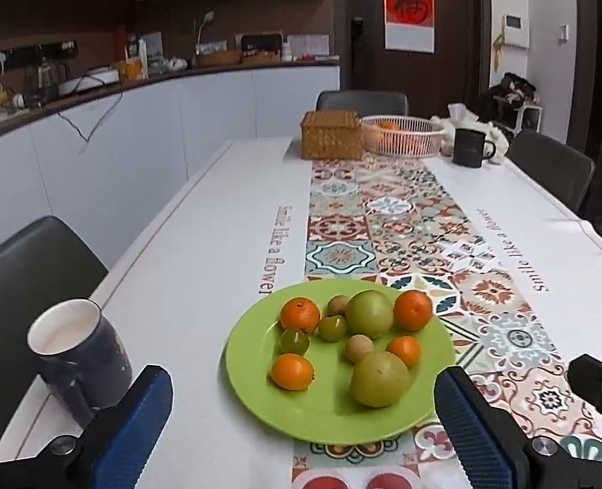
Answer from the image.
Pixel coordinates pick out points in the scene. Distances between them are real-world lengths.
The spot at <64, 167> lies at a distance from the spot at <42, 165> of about 10.8 centimetres.
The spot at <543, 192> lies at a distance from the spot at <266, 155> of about 74.3 centimetres.
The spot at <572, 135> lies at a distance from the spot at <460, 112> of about 110.7 centimetres.
